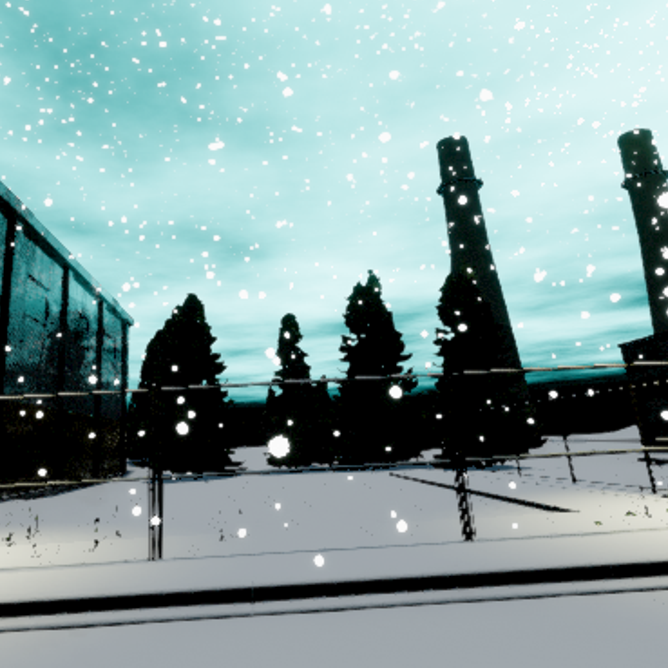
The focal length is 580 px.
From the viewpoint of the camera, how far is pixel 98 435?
48089mm

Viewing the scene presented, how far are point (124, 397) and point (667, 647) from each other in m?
57.8

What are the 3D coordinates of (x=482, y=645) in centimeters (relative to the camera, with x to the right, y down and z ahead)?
(146, 316, 665)

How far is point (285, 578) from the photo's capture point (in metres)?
8.57

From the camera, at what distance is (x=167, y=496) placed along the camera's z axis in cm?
2631

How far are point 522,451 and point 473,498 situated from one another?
1942 cm

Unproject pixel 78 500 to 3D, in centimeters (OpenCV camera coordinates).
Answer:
(-1196, 759, 2659)

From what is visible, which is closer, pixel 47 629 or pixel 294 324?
pixel 47 629

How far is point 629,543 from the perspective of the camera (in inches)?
413

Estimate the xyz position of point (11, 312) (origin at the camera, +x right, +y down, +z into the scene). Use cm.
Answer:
(-1785, -123, 3003)

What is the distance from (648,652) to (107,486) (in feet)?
140

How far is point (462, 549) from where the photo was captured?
34.5 ft

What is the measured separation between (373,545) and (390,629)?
3.89 m

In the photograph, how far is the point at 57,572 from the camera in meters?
9.61

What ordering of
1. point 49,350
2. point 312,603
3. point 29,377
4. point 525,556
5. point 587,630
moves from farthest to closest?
point 49,350 > point 29,377 > point 525,556 > point 312,603 > point 587,630

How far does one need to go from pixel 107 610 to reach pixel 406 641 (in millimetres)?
4008

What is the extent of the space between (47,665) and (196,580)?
108 inches

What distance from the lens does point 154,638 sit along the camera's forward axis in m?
7.08

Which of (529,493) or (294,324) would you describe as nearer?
(529,493)

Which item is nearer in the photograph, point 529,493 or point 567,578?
point 567,578

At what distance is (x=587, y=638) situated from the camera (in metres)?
6.82

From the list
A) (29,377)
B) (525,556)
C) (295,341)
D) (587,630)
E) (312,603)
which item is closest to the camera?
(587,630)

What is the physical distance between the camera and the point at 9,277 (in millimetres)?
29942
